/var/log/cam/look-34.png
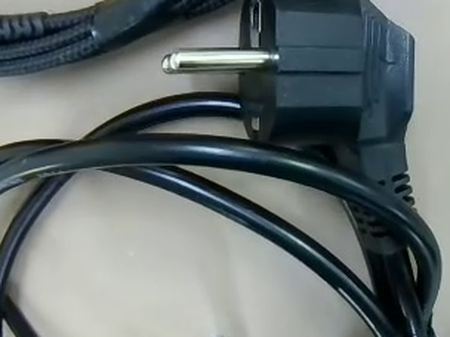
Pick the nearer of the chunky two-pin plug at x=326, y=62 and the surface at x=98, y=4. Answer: The chunky two-pin plug at x=326, y=62.
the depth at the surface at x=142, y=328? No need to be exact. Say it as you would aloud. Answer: One hundred seventy-two millimetres.
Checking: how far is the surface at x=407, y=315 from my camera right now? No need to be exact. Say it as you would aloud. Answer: One hundred twenty-nine millimetres.
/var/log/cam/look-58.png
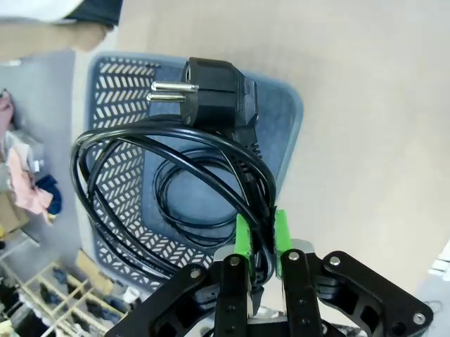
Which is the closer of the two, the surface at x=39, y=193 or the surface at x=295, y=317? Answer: The surface at x=295, y=317.
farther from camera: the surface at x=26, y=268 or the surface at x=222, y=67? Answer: The surface at x=26, y=268.
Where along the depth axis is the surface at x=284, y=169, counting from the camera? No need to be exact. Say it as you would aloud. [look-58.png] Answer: Two hundred twelve millimetres.
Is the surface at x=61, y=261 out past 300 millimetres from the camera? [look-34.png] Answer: No.
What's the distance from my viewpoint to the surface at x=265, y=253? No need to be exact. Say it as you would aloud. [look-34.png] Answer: One hundred fifty-five millimetres.
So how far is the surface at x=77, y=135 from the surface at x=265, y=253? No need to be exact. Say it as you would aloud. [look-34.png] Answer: Sixty-five millimetres.
